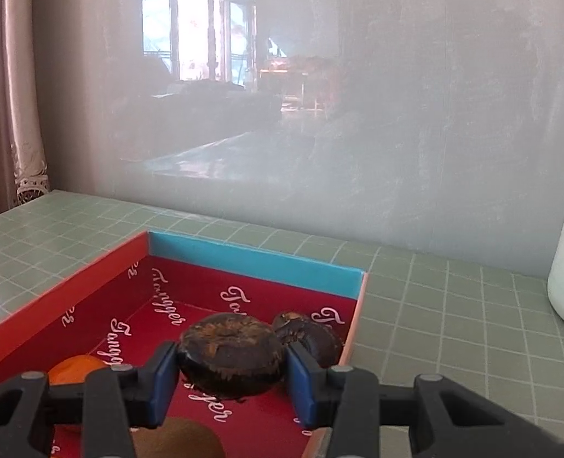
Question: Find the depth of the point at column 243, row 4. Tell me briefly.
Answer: The distance from the camera to the point at column 243, row 4 is 427 millimetres.

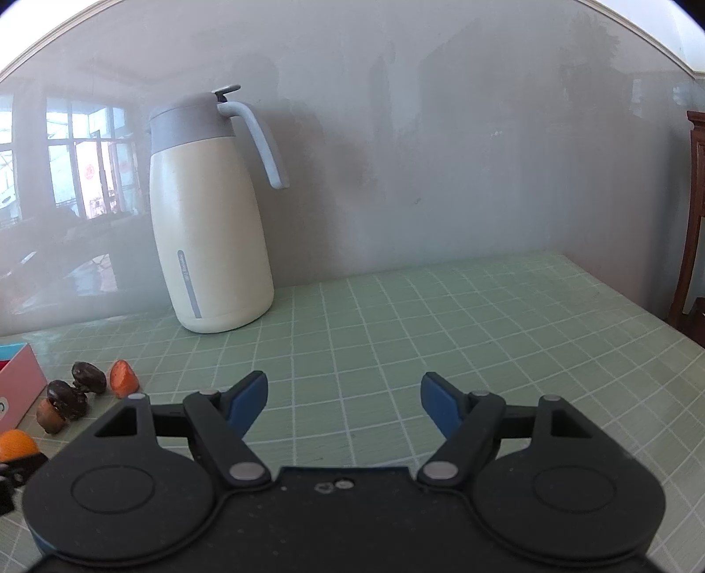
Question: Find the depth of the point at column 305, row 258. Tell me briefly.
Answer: The distance from the camera to the point at column 305, row 258 is 458 millimetres.

